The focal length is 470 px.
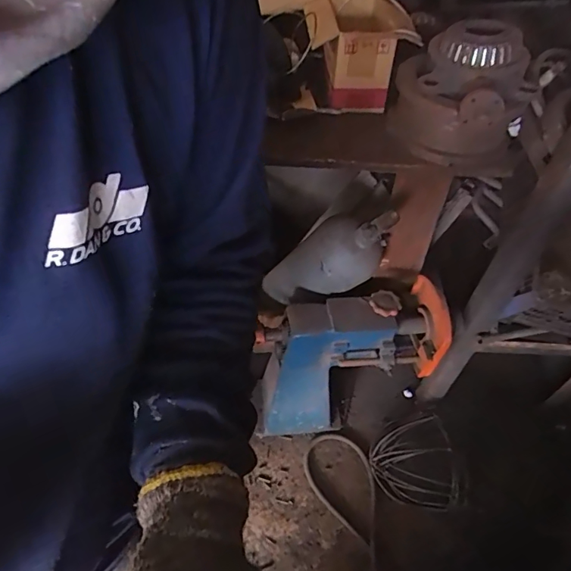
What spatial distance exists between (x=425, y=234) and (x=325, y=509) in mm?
705

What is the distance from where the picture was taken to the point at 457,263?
1.216 metres

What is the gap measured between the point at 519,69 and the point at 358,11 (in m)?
0.351

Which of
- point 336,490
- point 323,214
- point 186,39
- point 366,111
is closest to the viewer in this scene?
point 186,39

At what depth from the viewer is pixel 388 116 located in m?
0.869

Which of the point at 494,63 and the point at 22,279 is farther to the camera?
the point at 494,63

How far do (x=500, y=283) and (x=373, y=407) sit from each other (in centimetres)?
57.4

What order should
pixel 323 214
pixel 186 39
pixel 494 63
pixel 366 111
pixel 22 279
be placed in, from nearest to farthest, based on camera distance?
pixel 22 279 → pixel 186 39 → pixel 494 63 → pixel 366 111 → pixel 323 214

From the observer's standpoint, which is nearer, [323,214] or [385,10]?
[385,10]

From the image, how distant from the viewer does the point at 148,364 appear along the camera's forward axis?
0.983 feet

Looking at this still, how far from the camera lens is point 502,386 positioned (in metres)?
1.461

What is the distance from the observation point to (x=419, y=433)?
4.006 ft

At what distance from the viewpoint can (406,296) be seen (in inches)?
43.84

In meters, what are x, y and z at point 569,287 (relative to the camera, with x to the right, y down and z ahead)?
(0.599, 0.004, 0.992)

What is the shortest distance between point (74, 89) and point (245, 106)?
11.7cm

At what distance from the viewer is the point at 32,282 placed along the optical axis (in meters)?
0.187

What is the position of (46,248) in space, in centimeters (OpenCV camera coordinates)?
(-9.4, -1.4, 18.4)

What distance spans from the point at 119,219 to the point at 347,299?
862 mm

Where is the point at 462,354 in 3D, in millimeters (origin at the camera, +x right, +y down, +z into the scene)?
(428, 166, 1137)

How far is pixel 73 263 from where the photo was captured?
193 mm

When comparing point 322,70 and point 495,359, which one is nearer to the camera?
point 322,70

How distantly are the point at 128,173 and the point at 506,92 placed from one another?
2.259 feet

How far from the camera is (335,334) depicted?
1018mm
